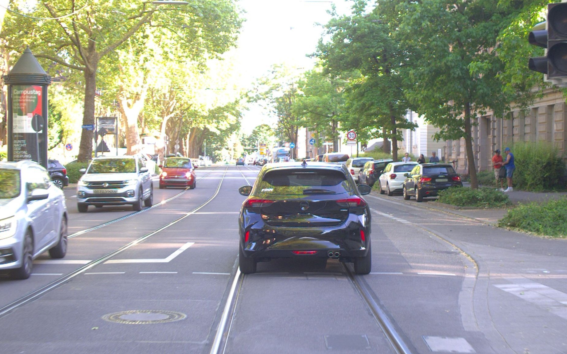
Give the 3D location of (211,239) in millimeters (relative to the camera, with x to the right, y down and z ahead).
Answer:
(-1269, 1105, 18611)

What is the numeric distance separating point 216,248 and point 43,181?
3242 mm

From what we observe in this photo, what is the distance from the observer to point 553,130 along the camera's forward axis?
45.4 m

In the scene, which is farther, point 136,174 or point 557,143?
point 557,143

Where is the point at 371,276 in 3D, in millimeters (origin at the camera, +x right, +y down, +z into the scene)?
(1090, 1235, 13117)

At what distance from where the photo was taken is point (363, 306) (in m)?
10.6

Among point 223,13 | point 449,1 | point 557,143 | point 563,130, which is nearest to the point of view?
point 449,1

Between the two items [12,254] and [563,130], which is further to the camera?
[563,130]

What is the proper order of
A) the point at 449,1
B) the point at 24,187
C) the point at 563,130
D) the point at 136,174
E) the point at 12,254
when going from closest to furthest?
the point at 12,254, the point at 24,187, the point at 136,174, the point at 449,1, the point at 563,130

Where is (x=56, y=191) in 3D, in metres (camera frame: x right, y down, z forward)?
(-3.00, 0.18, 13.90)

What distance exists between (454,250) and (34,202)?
290 inches

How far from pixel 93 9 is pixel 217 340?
4614 cm

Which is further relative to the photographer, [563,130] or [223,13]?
[223,13]

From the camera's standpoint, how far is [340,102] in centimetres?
7897

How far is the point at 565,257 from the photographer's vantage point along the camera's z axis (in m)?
16.1

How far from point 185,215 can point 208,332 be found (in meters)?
16.7

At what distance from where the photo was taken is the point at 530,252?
55.3 feet

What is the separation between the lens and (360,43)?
4941 centimetres

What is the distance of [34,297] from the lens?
1131 centimetres

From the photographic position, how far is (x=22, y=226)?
12847 mm

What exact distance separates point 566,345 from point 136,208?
2026 centimetres

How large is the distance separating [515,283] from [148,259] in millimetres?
5254

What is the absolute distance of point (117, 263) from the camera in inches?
572
